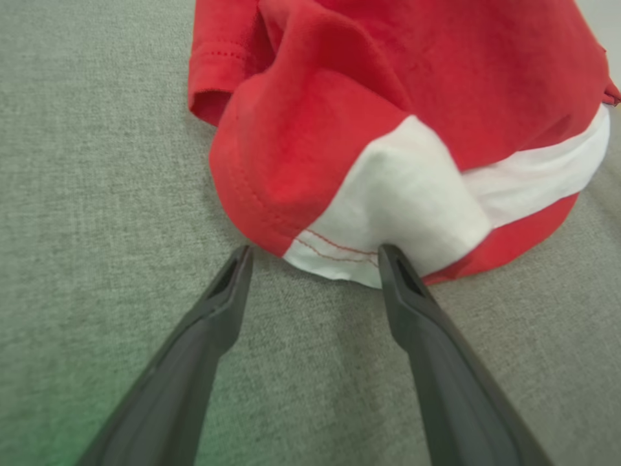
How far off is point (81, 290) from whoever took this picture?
About 0.086 m.
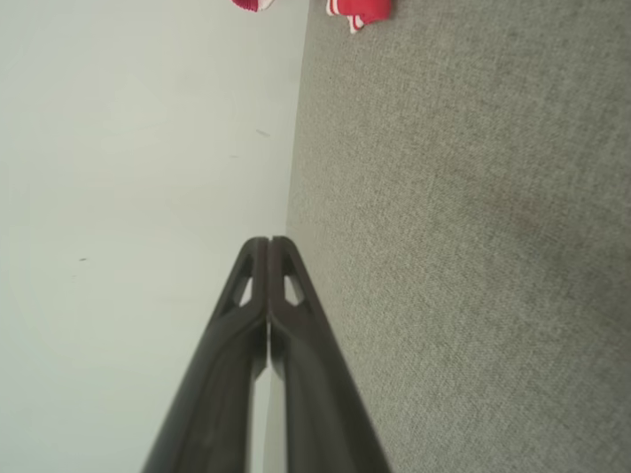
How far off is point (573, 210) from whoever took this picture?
About 0.120 m.
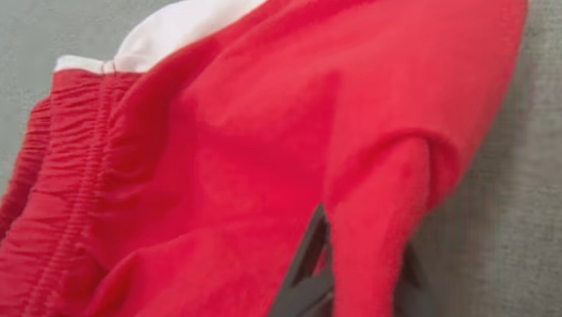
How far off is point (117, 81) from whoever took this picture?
About 0.205 m.
